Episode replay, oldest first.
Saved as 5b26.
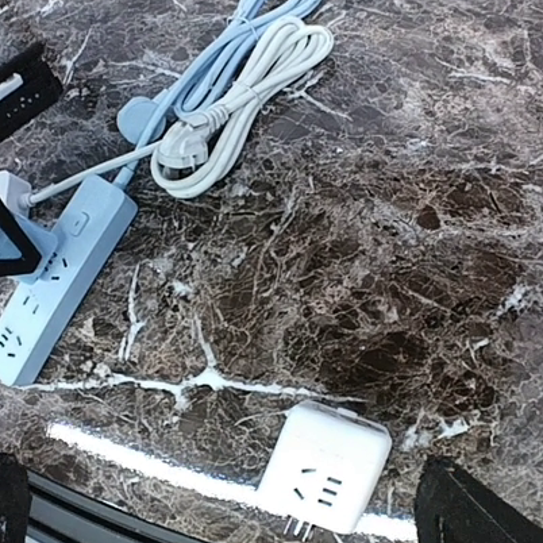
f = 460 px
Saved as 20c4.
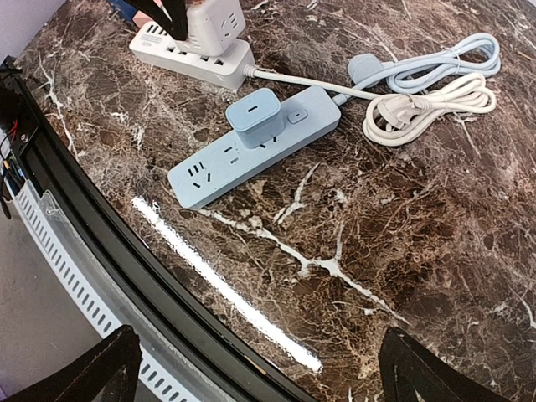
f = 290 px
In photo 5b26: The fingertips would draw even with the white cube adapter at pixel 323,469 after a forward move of eight centimetres.
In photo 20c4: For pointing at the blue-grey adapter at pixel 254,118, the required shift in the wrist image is up.
